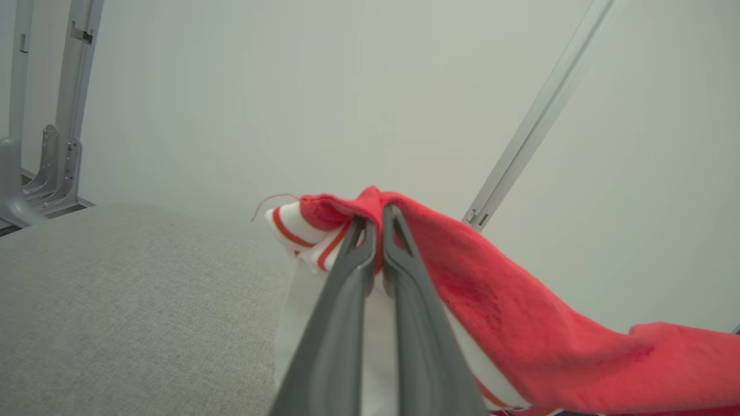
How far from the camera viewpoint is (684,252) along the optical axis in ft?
2.37

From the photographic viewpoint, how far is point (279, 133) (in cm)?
64.3

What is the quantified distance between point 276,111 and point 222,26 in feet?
0.64

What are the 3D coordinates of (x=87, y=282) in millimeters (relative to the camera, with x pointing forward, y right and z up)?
(254, -265, -80)

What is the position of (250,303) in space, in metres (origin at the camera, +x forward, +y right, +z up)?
(0.311, -0.132, -0.117)

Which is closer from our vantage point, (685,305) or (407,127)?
(407,127)

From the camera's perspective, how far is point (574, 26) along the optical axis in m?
0.56

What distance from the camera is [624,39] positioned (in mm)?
570

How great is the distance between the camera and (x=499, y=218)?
0.70 m

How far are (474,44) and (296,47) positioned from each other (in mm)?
368

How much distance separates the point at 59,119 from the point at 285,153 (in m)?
0.55

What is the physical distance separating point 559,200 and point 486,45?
15.95 inches

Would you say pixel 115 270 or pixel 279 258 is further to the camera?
pixel 279 258

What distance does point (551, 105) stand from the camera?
0.62m

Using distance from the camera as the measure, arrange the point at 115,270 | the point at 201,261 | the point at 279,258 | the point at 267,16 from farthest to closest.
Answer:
the point at 267,16
the point at 279,258
the point at 201,261
the point at 115,270

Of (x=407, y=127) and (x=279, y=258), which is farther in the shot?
(x=407, y=127)

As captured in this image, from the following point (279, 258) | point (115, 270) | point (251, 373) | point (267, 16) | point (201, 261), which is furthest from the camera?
point (267, 16)

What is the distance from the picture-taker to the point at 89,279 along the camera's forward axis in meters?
0.26

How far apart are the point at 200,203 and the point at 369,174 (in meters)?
0.43

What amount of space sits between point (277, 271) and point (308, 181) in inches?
12.78

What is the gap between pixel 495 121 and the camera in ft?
2.05

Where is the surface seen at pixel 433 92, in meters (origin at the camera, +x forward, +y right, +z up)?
(0.607, 0.138, 0.228)

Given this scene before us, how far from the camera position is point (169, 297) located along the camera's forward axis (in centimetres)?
27.5
